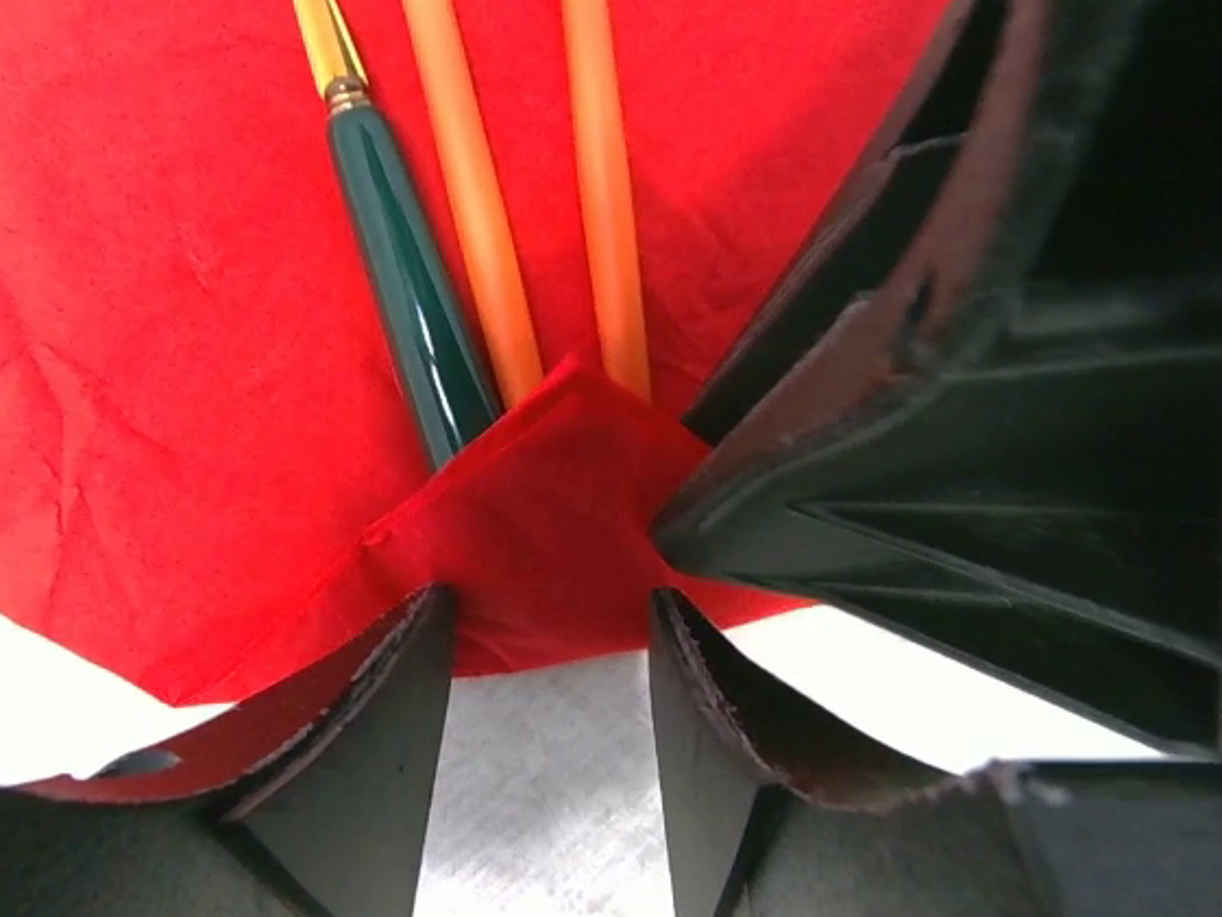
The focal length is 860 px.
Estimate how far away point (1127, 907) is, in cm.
3.0
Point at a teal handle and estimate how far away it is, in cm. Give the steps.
Location: (451, 397)
Edge pixels: (376, 294), (445, 268)
Size in the image = sqrt((445 - 376)^2 + (294 - 268)^2) = 74 px
Physical size ≈ 1.2 cm
Depth = focal length * physical size / size in the image = 860 * 1.2 / 74 = 13.9 cm
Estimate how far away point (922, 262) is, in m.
0.069
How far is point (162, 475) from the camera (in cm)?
14.1
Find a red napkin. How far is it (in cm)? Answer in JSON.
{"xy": [157, 456], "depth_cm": 14.1}
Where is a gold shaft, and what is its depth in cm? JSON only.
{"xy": [327, 38], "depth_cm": 13.2}
